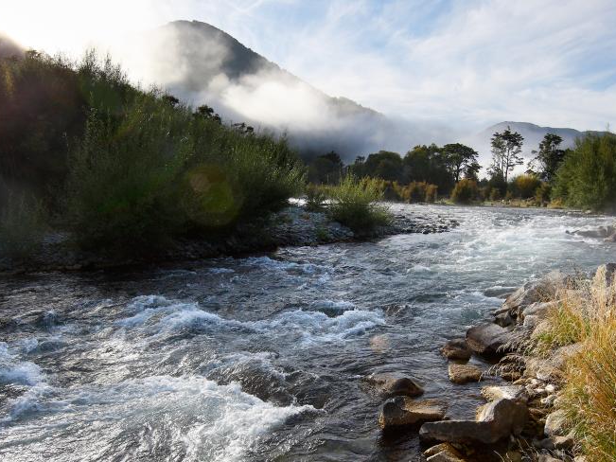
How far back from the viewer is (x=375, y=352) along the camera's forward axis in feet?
24.2

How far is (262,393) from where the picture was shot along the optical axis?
236 inches

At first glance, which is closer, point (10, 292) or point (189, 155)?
point (10, 292)

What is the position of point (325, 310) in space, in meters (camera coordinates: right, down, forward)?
(0.38, 1.75, 9.96)

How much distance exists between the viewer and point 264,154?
82.0 feet

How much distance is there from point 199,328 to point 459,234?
1809cm

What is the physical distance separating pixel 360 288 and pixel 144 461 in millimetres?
8330

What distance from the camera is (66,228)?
1503cm

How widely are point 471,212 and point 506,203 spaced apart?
16.1m

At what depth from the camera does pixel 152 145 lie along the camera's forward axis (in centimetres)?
1571

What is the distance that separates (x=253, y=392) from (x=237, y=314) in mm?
3960

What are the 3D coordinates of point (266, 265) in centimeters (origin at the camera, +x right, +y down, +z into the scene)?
(-143, 119, 1577)

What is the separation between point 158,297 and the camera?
1104 centimetres

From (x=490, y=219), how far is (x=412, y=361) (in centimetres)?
2673

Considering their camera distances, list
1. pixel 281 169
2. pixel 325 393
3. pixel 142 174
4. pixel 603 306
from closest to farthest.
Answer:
pixel 603 306, pixel 325 393, pixel 142 174, pixel 281 169

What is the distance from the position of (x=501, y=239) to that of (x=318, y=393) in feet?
56.0

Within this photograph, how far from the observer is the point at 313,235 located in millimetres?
22096

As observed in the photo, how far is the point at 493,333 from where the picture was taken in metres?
7.37

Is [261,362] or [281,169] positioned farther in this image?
[281,169]

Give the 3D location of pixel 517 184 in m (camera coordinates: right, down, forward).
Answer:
(26.37, -5.90, 56.70)

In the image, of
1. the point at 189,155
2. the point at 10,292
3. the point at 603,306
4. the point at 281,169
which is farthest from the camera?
the point at 281,169

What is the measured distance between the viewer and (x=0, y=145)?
1812 centimetres

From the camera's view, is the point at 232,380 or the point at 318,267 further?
the point at 318,267
